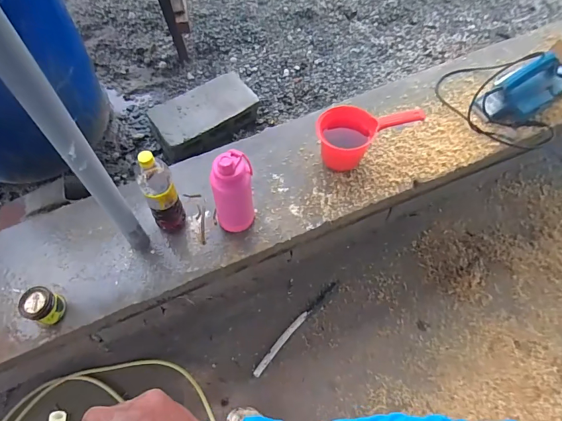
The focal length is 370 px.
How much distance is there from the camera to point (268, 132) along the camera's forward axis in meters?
1.11

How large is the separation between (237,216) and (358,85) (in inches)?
42.43

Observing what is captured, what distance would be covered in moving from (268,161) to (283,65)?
727 mm

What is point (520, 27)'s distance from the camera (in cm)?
194.3

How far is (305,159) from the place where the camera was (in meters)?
1.08

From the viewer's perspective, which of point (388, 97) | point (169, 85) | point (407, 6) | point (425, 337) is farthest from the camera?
point (407, 6)

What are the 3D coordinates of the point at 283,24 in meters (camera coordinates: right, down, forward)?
(0.002, -0.833, 1.692)

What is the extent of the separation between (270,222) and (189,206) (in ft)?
0.73

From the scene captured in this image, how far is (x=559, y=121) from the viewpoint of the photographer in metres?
1.16

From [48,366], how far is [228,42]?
144.4 cm

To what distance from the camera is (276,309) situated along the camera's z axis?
1.35 m

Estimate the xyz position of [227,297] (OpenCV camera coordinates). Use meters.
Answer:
(-0.196, 0.313, 1.326)

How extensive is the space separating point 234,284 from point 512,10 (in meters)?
1.94

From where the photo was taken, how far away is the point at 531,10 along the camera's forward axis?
79.89 inches

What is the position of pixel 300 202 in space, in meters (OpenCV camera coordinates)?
(0.047, -0.022, 1.013)

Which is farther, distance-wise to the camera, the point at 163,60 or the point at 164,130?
the point at 163,60

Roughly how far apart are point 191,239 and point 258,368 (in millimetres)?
566

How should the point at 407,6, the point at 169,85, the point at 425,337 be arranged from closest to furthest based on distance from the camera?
the point at 425,337 → the point at 169,85 → the point at 407,6

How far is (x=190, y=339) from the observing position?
1272mm

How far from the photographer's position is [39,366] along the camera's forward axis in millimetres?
1209

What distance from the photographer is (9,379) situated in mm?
1198

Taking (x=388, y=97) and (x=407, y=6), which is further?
(x=407, y=6)

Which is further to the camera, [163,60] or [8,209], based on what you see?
[163,60]
